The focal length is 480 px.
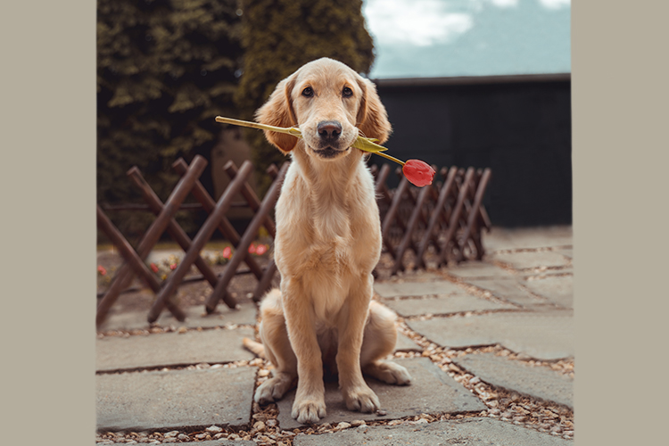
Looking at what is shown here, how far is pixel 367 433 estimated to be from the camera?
1960mm

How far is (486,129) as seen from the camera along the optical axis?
10.0 meters

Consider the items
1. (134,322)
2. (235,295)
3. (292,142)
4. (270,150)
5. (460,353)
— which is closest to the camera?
(292,142)

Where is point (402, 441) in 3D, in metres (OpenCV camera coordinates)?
(0.27, 0.86, 1.88)

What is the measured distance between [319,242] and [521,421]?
3.89ft

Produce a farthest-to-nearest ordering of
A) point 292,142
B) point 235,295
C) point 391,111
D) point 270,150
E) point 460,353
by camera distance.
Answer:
point 391,111 > point 270,150 > point 235,295 > point 460,353 > point 292,142

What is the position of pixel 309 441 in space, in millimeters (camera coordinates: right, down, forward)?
(-102, 876, 1932)

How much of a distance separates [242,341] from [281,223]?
5.01 feet

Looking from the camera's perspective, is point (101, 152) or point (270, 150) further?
point (101, 152)

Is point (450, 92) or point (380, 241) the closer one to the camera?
point (380, 241)

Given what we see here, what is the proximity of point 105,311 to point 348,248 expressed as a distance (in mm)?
2694

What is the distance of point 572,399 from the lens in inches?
90.4

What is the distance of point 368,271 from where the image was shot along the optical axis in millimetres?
2209

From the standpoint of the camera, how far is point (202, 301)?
4938mm

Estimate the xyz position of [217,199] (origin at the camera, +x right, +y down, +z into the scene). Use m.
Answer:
(-2.60, -0.52, 10.64)

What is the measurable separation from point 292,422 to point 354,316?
54 cm

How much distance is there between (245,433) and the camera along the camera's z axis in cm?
206

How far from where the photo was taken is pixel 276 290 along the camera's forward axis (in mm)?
2596

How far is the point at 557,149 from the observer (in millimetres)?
10234

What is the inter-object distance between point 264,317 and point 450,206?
17.7 ft

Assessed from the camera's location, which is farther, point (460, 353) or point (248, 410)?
point (460, 353)

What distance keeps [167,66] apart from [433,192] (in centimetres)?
626

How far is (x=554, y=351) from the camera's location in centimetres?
302
